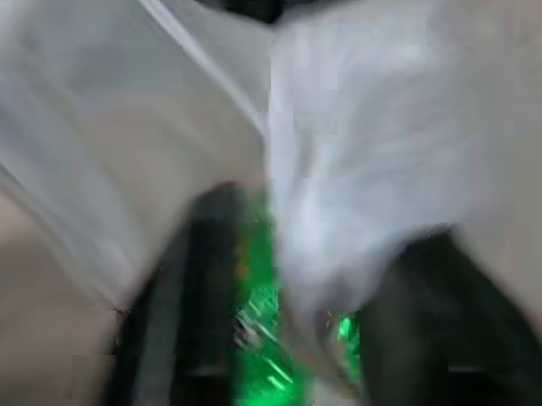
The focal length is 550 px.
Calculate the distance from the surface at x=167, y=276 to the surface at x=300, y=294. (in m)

Approximately 0.020 m.

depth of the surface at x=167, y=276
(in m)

Roughly 0.071 m.

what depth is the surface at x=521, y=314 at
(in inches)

2.9 in, roughly.

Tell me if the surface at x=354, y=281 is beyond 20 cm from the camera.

No

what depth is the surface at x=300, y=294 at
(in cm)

It's 7.9 cm away.

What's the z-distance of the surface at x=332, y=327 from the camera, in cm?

It's roughly 7.8 cm from the lens.

